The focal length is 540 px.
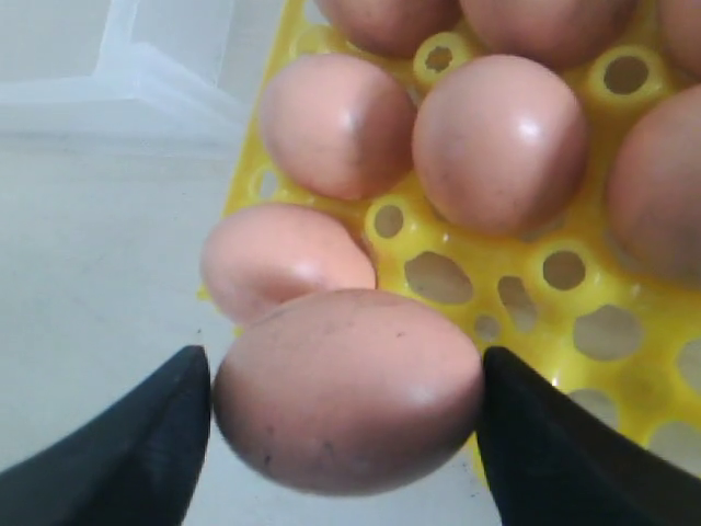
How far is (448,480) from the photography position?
0.580ft

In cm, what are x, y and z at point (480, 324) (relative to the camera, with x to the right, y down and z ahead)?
(3.5, 2.2, 14.2)

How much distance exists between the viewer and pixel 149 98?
18.9 cm

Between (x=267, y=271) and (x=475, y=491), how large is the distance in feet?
0.323

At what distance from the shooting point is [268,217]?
152 mm

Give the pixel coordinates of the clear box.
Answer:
(144, 77)

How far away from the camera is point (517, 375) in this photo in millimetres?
102

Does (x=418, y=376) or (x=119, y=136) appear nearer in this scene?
(x=418, y=376)

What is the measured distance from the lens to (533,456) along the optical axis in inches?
3.51

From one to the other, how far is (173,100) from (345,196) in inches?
3.22

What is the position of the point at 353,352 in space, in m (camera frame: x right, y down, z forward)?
(0.001, 0.020, 0.097)

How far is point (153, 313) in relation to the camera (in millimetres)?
255

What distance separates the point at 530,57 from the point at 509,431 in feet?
0.298

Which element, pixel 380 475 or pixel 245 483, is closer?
pixel 380 475

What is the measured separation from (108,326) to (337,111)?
0.612 ft

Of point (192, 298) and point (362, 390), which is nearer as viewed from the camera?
point (362, 390)

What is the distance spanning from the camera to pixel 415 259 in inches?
6.06

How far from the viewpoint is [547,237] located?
0.435 feet

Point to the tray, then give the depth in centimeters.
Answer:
[493, 275], 14.1 centimeters

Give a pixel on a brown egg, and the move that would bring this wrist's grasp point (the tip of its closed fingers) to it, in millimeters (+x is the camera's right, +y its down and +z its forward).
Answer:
(348,374), offset (1, -8, -25)
